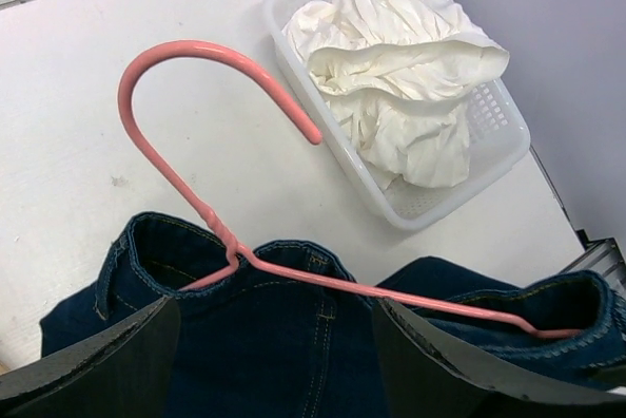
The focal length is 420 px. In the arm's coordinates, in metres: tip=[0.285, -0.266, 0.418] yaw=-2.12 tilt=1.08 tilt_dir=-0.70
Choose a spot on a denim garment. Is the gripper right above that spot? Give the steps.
Denim garment: at (275, 387)
Spot straight below the gripper: (238, 314)
Offset right in the picture ~ 0.031 m
Offset up in the picture ~ -0.047 m
Picture right, in the arm's axes = (cos(yaw), sin(yaw)) = (cos(-2.12), sin(-2.12)) = (-0.522, -0.853)
Picture up, in the arm's axes = (-sin(yaw), cos(yaw)) = (0.853, -0.522)
Move = offset right * picture right + offset up * picture up = 0.031 * (-0.522, -0.853) + (-0.047) * (0.853, -0.522) = (-0.056, -0.002) m
New position = tip + move = (0.285, -0.266) + (-0.056, -0.002) = (0.229, -0.268) m
Distance to move = sqrt((-0.056)**2 + (-0.002)**2) = 0.056 m
Lined up (within 0.02 m)? 0.056 >= 0.02, so no
